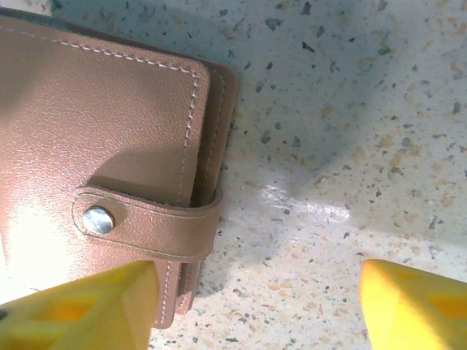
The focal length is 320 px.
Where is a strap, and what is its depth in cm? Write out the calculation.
Pixel: (170, 232)
Endpoints: (73, 221), (216, 227)
Apparent size = sqrt((216 - 73)^2 + (227 - 221)^2) = 143 px
Real size: about 4.6 cm
Distance = focal length * real size / apparent size = 320 * 4.6 / 143 = 10.3 cm
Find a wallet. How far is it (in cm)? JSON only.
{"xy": [110, 126], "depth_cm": 9.1}
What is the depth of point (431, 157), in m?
0.10
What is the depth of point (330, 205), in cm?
10.8
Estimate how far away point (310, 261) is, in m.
0.12
